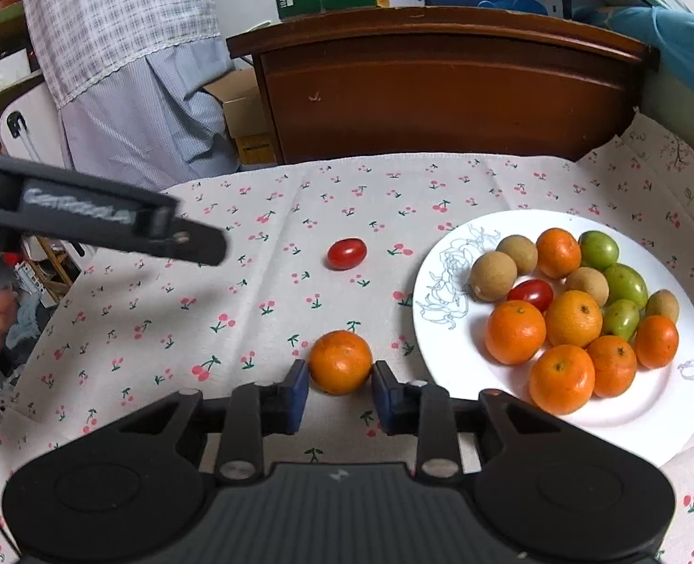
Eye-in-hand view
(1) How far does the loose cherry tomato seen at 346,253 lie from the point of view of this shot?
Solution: about 230 mm
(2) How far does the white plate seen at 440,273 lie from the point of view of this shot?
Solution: about 205 mm
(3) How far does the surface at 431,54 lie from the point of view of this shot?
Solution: about 294 mm
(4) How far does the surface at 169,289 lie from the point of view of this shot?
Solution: about 248 mm
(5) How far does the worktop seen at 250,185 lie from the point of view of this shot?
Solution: about 349 mm
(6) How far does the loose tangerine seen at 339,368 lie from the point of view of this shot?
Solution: about 137 mm
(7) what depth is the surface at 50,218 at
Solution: about 75 mm
